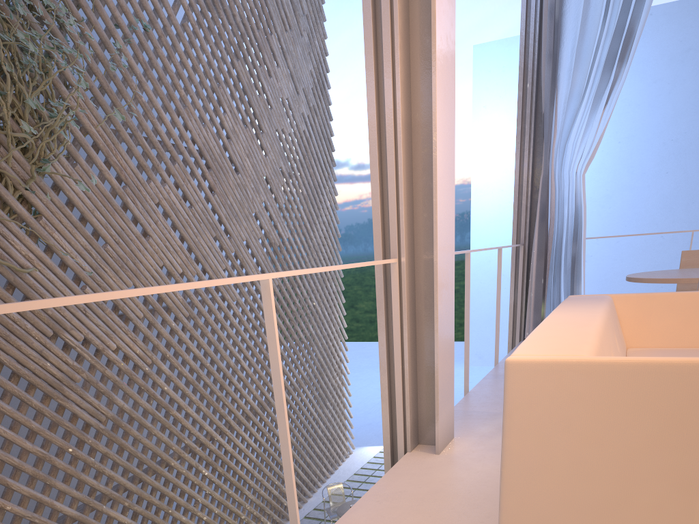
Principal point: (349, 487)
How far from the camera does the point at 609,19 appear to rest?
96.3 inches

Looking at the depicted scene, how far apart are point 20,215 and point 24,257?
0.14 m

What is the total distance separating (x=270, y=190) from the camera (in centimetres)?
392

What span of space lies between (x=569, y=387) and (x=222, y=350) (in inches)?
111

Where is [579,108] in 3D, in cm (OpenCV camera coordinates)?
(106, -174, 258)

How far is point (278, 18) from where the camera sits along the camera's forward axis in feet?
12.3

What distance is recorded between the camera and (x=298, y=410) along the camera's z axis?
461 cm

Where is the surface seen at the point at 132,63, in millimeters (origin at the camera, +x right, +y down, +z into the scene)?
(-964, -1886, 2498)

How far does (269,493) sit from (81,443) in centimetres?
187

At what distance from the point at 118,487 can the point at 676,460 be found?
2457 mm

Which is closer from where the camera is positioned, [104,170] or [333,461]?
[104,170]

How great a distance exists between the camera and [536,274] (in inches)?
110

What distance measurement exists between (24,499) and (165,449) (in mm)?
895

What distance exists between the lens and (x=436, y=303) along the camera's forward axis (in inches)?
52.5

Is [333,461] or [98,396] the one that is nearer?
[98,396]

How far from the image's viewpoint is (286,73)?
12.7ft

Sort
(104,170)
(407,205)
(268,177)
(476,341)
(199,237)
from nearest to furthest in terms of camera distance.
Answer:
(407,205) → (104,170) → (199,237) → (268,177) → (476,341)

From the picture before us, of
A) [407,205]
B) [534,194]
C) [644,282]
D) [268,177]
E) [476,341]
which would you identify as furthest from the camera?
[476,341]

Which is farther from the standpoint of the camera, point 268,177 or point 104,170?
point 268,177

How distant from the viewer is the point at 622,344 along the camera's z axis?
148 centimetres

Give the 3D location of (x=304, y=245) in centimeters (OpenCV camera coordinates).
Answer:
(-35, -188, 436)

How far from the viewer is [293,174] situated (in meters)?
4.07

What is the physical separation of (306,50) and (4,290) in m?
3.47
